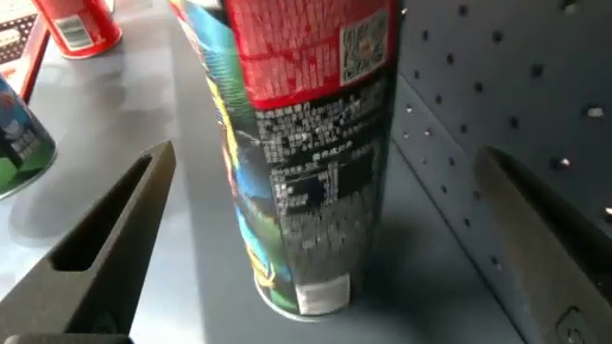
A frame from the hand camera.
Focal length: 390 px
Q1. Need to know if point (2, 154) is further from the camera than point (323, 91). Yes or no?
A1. yes

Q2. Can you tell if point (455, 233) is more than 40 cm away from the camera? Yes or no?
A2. no

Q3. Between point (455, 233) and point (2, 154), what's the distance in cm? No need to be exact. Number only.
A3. 30

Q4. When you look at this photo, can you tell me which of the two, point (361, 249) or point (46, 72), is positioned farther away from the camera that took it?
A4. point (46, 72)

